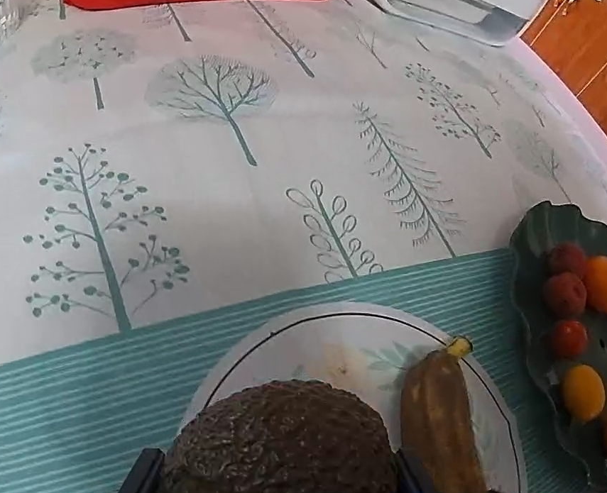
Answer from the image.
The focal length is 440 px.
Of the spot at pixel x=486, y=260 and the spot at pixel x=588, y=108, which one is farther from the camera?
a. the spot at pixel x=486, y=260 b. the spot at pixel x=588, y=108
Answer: b
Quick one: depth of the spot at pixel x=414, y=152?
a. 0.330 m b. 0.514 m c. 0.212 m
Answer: a
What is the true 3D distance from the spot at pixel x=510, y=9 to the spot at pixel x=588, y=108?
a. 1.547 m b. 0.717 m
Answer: a
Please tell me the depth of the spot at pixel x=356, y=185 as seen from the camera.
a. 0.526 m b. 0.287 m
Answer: b
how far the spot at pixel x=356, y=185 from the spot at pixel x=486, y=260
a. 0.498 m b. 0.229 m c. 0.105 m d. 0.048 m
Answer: c
